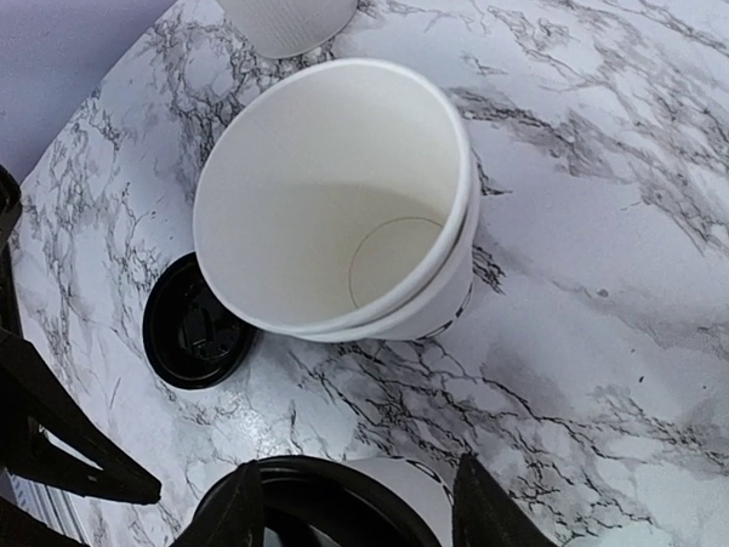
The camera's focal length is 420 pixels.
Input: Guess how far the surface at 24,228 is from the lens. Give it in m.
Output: Depth: 0.424 m.
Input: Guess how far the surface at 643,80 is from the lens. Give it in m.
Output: Depth: 0.213 m.
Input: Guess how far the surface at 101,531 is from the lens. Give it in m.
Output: Depth: 0.255 m.
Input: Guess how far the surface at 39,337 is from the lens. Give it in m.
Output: Depth: 0.346 m.
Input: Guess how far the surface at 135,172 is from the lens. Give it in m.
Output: Depth: 0.350 m.
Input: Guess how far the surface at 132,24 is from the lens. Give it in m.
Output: Depth: 0.452 m.
